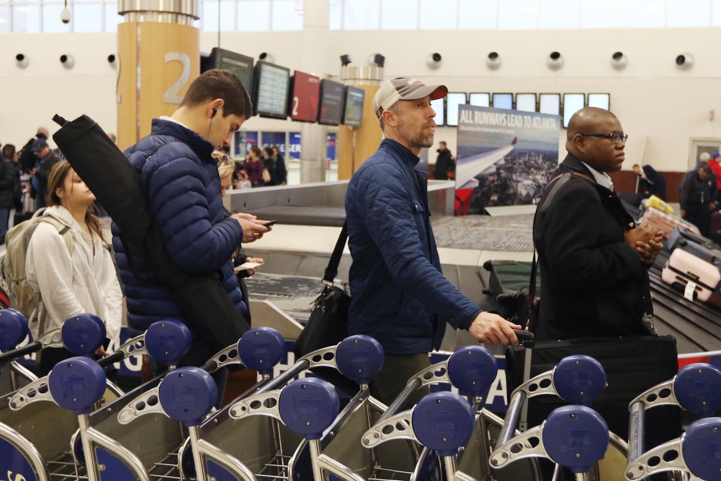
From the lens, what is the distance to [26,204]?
39.9 ft

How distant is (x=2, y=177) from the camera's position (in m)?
9.26

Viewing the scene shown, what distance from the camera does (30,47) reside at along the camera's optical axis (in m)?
21.8

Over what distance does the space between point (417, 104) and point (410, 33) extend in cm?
1781

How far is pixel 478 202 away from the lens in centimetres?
1059

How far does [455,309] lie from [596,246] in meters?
0.50

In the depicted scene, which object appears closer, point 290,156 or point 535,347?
point 535,347

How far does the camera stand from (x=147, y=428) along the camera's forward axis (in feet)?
5.83

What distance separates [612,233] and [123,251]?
1.44m

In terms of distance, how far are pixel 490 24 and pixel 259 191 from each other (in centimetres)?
1375

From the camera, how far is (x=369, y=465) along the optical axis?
1.77m

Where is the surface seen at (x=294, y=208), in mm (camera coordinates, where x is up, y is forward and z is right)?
(307, 7215, -643)

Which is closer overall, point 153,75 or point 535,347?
point 535,347

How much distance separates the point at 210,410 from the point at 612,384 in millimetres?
1161

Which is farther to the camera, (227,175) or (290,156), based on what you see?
(290,156)

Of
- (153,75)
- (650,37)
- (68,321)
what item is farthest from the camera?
(650,37)

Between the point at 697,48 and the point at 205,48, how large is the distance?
40.9ft

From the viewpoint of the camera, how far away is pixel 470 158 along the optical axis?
10383 millimetres

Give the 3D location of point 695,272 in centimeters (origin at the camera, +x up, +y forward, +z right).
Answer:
(-23, 514, 232)

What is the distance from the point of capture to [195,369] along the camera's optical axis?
1530 millimetres

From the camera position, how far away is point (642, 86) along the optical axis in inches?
716

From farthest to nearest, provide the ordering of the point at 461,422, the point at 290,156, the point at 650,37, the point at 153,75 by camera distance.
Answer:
1. the point at 290,156
2. the point at 650,37
3. the point at 153,75
4. the point at 461,422

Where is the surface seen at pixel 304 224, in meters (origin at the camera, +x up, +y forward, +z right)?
(0.14, 6.27, -0.47)
